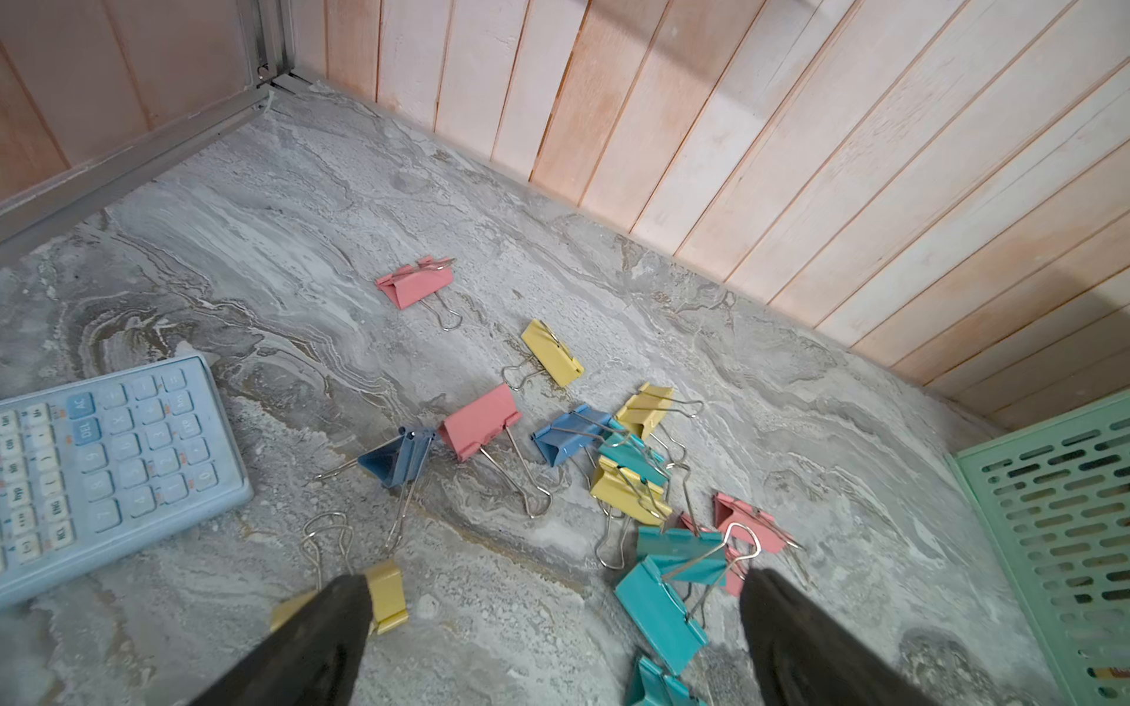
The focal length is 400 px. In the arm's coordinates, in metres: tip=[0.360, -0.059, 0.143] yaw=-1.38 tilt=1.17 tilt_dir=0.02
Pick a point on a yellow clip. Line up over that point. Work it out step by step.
Yellow clip: at (385, 592)
Where the gripper would land: (457, 639)
Gap right in the picture ≈ -0.037 m
Gap up in the picture ≈ 0.014 m
Picture right, in the arm's axes = (cos(yaw), sin(yaw)) = (cos(-1.38), sin(-1.38)) = (0.190, -0.982)
Picture up, in the arm's axes = (-sin(yaw), cos(yaw)) = (0.982, 0.190)
Move = gap right × picture right + gap up × picture up = -0.037 × (0.190, -0.982) + 0.014 × (0.982, 0.190) = (0.007, 0.039) m
Target = tip + move = (0.360, -0.059) + (0.007, 0.039) = (0.367, -0.020) m
Distance to move = √(0.007² + 0.039²) = 0.040 m
Lined up already (within 0.02 m)? 0.040 ≥ 0.02, so no
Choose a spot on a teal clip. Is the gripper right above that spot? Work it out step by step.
Teal clip: at (659, 610)
Where the gripper would land: (457, 639)
Gap right in the picture ≈ 0.105 m
Gap up in the picture ≈ 0.013 m
Picture right, in the arm's axes = (cos(yaw), sin(yaw)) = (cos(-1.38), sin(-1.38)) = (0.190, -0.982)
Picture up, in the arm's axes = (-sin(yaw), cos(yaw)) = (0.982, 0.190)
Move = gap right × picture right + gap up × picture up = 0.105 × (0.190, -0.982) + 0.013 × (0.982, 0.190) = (0.033, -0.101) m
Target = tip + move = (0.360, -0.059) + (0.033, -0.101) = (0.393, -0.160) m
Distance to move = √(0.033² + (-0.101)²) = 0.106 m
Lined up (within 0.02 m)? 0.106 ≥ 0.02, so no
